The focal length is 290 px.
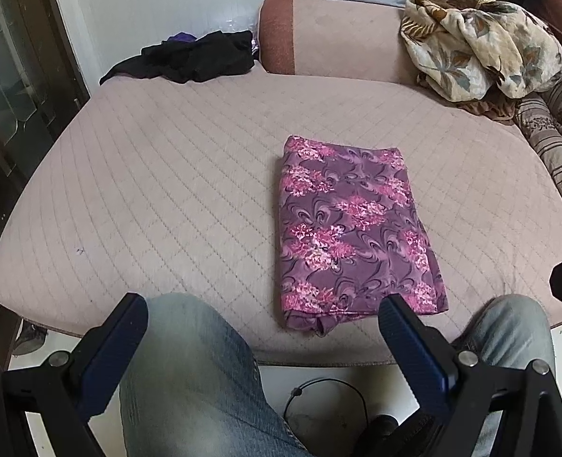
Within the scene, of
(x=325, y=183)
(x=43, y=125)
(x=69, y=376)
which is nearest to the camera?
(x=69, y=376)

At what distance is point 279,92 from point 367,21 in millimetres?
361

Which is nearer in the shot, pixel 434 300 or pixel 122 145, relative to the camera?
pixel 434 300

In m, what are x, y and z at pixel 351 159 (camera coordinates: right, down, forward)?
(0.114, -0.109, 0.455)

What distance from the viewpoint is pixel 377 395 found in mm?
632

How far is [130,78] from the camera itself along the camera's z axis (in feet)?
2.432

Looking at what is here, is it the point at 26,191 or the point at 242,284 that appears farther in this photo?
the point at 26,191

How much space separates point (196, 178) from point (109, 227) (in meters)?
0.175

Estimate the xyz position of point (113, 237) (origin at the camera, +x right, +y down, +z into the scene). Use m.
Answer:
(-0.272, 0.017, 0.428)

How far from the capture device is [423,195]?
47.8cm

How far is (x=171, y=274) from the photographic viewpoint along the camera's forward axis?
39.5 centimetres

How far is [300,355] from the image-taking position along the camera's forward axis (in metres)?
0.366

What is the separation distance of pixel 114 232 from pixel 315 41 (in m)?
0.701

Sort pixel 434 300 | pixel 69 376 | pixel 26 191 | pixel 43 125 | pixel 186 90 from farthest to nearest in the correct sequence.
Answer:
pixel 43 125, pixel 186 90, pixel 26 191, pixel 434 300, pixel 69 376

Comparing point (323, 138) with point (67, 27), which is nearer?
point (323, 138)

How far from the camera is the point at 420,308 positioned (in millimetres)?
341

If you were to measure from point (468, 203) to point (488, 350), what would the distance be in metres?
0.275

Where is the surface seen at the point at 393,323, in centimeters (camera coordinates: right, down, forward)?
(4.3, 3.6, 10.2)

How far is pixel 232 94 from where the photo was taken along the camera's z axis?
66.2 centimetres

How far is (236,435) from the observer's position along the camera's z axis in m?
0.228

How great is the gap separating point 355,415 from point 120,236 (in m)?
0.659

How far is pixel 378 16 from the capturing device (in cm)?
66.2

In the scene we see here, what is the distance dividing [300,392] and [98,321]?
0.501 meters
